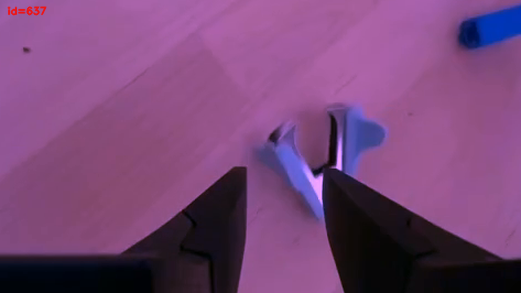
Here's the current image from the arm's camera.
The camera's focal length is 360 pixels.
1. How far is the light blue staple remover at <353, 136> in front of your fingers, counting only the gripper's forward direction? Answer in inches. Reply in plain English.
About 2.6 inches, forward only.
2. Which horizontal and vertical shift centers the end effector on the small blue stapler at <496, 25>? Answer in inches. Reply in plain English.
The offset is 4.9 inches to the right and 1.5 inches up.
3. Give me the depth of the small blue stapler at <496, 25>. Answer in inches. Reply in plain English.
The camera is 7.8 inches from the small blue stapler at <496, 25>.
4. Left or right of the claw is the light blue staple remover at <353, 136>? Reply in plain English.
The answer is right.
